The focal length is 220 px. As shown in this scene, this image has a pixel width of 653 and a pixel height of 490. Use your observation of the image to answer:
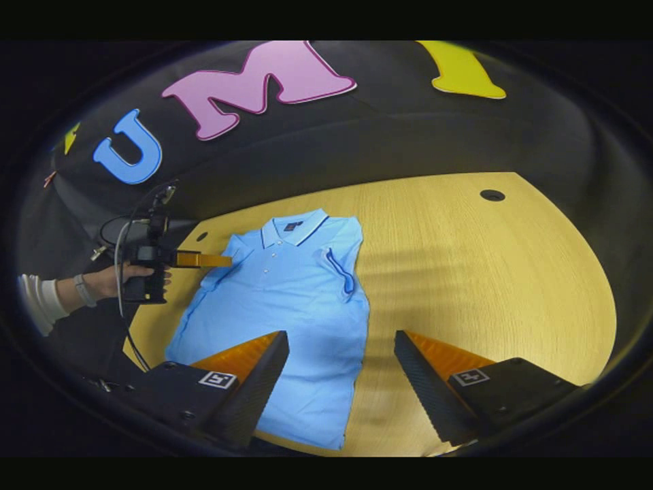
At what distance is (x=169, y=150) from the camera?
438 mm

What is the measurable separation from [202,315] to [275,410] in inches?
11.31

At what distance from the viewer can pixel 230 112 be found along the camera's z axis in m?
0.375

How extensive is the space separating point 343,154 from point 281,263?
1.088ft

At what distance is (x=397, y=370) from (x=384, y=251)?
0.227m

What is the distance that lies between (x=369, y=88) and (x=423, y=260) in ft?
1.297

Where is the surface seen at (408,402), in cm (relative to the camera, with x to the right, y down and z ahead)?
(9.3, 20.9, 17.7)

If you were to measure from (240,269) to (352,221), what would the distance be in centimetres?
27.4

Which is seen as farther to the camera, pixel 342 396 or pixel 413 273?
pixel 413 273

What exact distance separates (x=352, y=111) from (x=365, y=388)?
55.0 cm

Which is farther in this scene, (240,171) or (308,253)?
(240,171)

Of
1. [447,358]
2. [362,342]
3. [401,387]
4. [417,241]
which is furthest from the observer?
[417,241]

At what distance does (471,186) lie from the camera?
0.428m

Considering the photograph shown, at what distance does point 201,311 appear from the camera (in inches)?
16.19

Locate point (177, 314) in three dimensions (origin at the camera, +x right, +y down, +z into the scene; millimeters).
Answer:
(-387, 199, 440)

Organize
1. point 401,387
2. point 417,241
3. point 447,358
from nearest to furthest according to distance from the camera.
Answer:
point 447,358 → point 401,387 → point 417,241

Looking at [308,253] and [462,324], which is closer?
[462,324]

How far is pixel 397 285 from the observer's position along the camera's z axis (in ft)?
1.029

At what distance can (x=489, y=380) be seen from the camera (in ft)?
0.177

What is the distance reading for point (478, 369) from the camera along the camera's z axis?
0.213ft

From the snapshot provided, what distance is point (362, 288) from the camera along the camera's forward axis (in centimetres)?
33.1

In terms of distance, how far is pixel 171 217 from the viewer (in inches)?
25.74

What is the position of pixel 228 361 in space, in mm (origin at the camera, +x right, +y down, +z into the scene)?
(-55, 71, 95)
